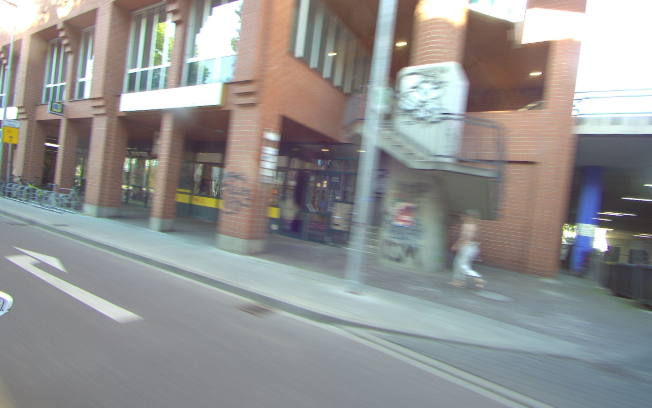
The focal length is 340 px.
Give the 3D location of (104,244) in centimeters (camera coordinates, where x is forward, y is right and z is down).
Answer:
(790, -522, 91)

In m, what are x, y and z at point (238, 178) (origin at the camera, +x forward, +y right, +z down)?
(8.55, -2.21, -0.63)

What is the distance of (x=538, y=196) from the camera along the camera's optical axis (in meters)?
10.7

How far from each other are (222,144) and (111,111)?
169 inches

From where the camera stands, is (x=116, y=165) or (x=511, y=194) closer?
(x=511, y=194)

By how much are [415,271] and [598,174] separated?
9705 mm

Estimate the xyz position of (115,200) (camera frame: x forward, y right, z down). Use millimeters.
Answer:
(12607, -7895, -122)

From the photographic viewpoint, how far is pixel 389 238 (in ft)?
29.9

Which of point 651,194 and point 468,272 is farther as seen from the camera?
point 651,194

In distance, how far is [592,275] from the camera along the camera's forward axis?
37.7 feet

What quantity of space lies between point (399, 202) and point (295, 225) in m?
6.02

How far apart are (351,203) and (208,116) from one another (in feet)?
17.3

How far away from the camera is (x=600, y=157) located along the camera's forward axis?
40.0 feet

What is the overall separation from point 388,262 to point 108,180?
34.4 feet

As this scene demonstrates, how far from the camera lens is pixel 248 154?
8431 mm

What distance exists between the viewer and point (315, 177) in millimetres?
12539

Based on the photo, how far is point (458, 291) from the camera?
277 inches

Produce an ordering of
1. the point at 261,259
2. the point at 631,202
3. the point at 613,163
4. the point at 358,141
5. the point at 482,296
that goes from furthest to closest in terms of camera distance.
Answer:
the point at 631,202 → the point at 613,163 → the point at 358,141 → the point at 261,259 → the point at 482,296

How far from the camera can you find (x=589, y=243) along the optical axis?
12.9m

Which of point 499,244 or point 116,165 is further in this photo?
point 116,165

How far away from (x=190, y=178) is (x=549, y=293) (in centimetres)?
1483

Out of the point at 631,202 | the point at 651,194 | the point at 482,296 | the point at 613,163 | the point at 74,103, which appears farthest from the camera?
the point at 631,202

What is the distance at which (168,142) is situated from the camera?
10640mm
